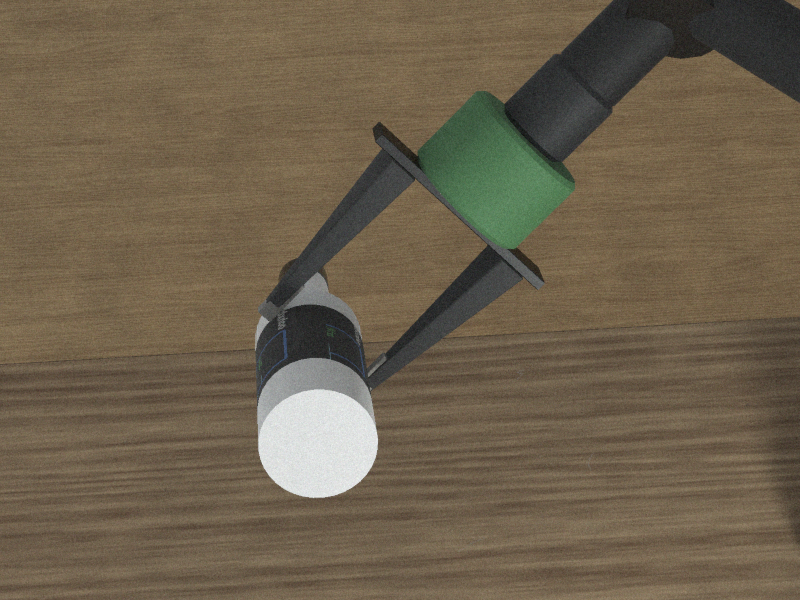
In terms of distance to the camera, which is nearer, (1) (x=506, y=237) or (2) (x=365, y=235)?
(1) (x=506, y=237)

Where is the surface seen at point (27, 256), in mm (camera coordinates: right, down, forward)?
(-377, -44, 2018)

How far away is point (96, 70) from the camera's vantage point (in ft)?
7.018

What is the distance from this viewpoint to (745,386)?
48.22 inches

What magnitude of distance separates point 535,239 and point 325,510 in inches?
34.54

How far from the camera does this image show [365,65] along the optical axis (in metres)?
2.139

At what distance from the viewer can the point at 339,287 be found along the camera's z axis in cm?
199.5

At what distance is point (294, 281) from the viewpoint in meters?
1.083

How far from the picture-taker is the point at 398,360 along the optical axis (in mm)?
1104

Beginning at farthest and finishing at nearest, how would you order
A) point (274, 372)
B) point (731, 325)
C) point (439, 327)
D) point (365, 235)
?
point (365, 235) > point (731, 325) > point (439, 327) > point (274, 372)

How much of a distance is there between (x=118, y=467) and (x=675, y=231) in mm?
955

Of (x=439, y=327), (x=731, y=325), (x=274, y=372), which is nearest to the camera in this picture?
(x=274, y=372)

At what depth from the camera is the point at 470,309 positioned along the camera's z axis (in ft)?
3.574

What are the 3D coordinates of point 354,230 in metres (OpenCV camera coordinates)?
(-0.024, -0.037, 1.069)

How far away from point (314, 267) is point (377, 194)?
5.5 centimetres

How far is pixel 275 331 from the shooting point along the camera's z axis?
1.075 meters

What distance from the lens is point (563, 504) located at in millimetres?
1185

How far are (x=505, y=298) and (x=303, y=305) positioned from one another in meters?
0.908

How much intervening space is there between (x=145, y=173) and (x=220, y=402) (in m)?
0.882

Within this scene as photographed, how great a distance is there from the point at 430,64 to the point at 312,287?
1013mm

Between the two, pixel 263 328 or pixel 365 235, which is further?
pixel 365 235

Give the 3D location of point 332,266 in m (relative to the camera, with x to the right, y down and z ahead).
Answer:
(-0.068, -0.034, 2.008)
